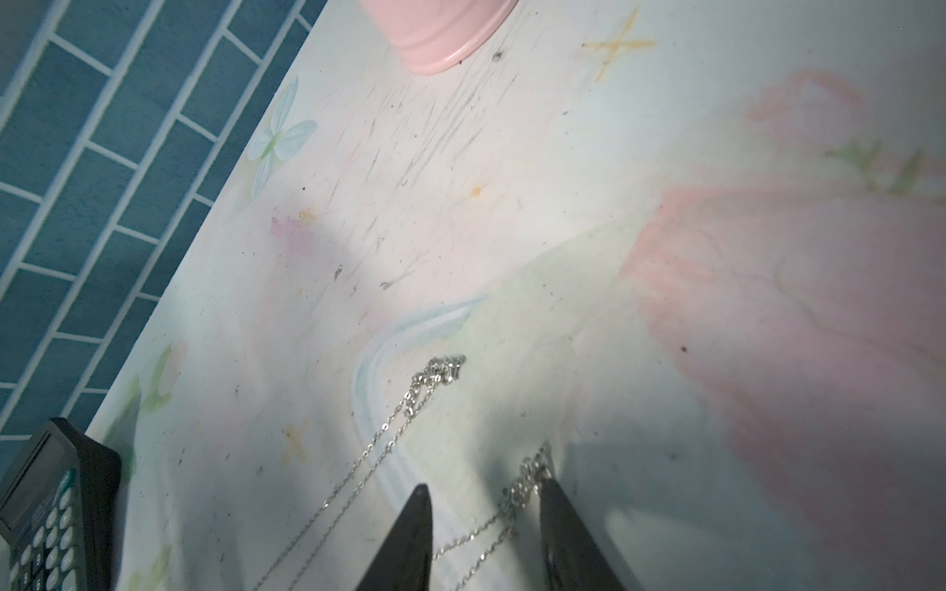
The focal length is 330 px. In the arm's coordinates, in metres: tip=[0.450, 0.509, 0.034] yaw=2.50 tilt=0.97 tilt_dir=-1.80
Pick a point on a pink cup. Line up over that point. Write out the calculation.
Pink cup: pixel (435, 31)
Spot straight below the gripper: (501, 492)
Gap right in the picture ≈ -0.018 m
Gap up in the picture ≈ 0.193 m
Picture right, in the arm's axes = (cos(yaw), sin(yaw)) = (cos(2.50), sin(2.50)) = (-0.801, 0.598)
Picture up, in the arm's axes = (-sin(yaw), cos(yaw)) = (-0.598, -0.801)
Move = gap right × picture right + gap up × picture up = -0.018 × (-0.801, 0.598) + 0.193 × (-0.598, -0.801) = (-0.101, -0.165) m
Goal = tip + move = (0.450, 0.509) + (-0.101, -0.165) = (0.349, 0.344) m
Distance to move = √((-0.101)² + (-0.165)²) = 0.193 m
Lined up to begin with (within 0.02 m)? 0.193 ≥ 0.02, so no
